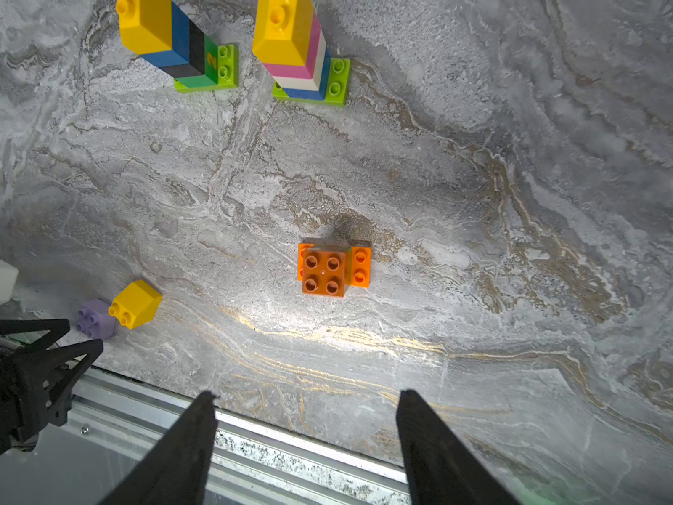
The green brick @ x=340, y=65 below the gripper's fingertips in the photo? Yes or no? No.
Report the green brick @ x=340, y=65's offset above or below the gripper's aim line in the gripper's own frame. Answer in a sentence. The gripper's vertical error to the green brick @ x=340, y=65, expressed in its own frame, is 108 millimetres up.
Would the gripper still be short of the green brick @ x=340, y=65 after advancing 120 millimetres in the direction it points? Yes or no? Yes
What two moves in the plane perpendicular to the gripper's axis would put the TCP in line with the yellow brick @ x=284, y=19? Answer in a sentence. In the gripper's frame, pointing the fingers straight at the yellow brick @ x=284, y=19 calls for a shift of 15 millimetres left and 121 millimetres up.
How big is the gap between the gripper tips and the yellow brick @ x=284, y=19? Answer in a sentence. The straight-line distance between the gripper tips and the yellow brick @ x=284, y=19 is 172 millimetres.
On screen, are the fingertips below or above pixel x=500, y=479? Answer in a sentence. In the camera image, the fingertips are above pixel x=500, y=479.
